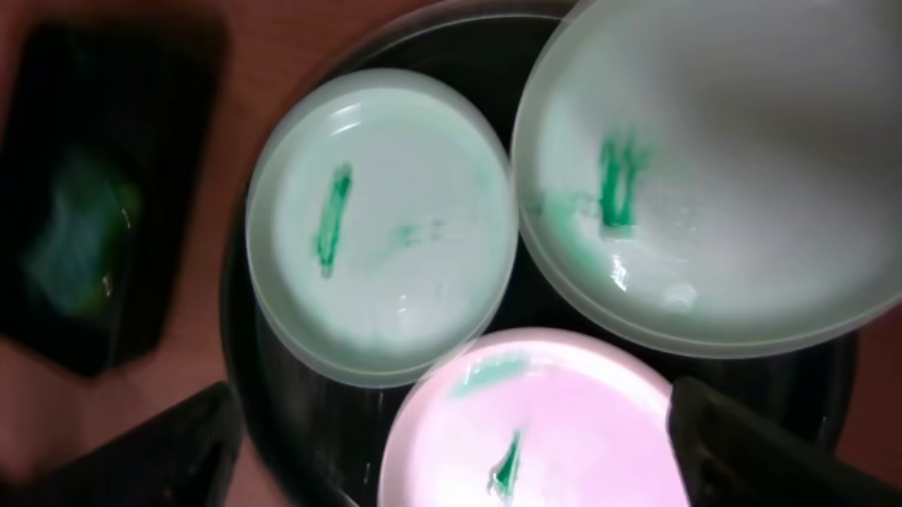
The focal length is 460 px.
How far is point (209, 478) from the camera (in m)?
0.09
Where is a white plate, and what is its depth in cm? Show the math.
Pixel: (384, 210)
Edges: (381, 71), (381, 385)
Span in the image = 385 − 71 = 314 px
Physical span ≈ 19.5 cm
Distance = focal length × physical span ÷ span in the image = 460 × 19.5 ÷ 314 = 28.6 cm
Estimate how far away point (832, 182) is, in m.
0.20
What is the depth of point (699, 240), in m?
0.23
